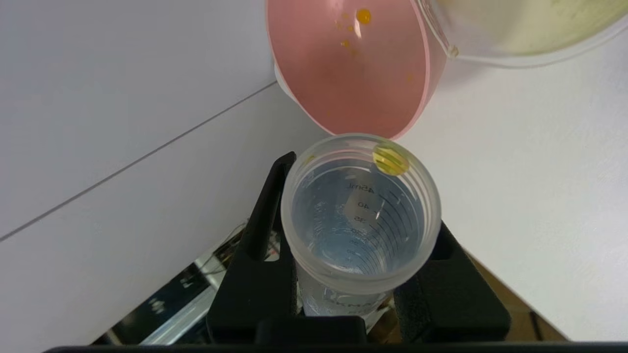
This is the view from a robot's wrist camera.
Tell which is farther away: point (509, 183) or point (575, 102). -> point (509, 183)
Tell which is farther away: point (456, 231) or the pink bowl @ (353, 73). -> point (456, 231)
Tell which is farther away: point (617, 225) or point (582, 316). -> point (582, 316)
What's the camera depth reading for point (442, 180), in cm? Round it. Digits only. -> 33
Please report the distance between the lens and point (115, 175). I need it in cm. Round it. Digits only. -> 35
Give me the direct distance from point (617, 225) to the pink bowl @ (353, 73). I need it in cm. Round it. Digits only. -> 24
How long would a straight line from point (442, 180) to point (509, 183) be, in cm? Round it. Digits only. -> 7
